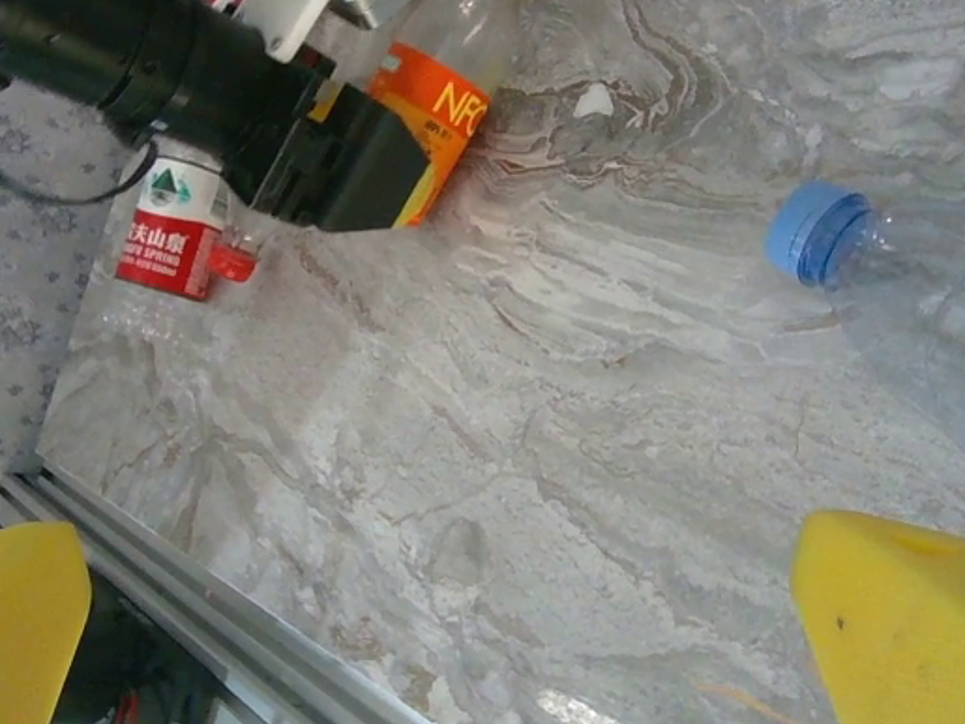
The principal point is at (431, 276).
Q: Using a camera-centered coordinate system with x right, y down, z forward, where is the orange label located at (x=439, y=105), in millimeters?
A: (4, -81, 348)
